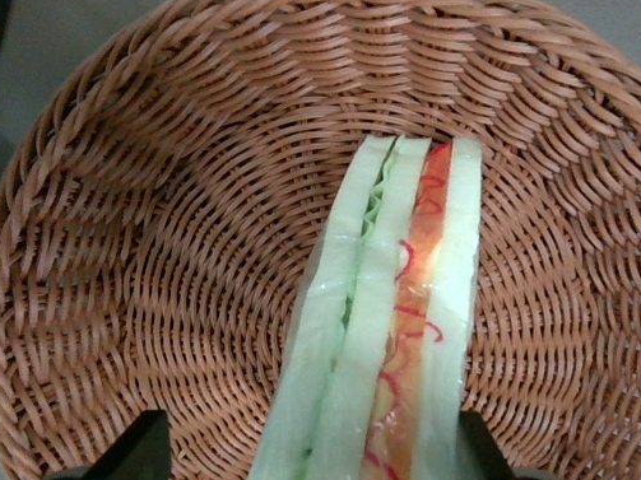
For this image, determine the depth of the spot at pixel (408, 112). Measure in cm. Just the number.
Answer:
21
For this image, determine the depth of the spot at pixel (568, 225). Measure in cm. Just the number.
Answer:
21
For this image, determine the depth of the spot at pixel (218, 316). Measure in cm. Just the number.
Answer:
23
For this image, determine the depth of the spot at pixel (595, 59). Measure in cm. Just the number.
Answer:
16
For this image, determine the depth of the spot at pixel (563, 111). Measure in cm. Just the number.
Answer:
18
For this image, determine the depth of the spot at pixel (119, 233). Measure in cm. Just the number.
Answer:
23
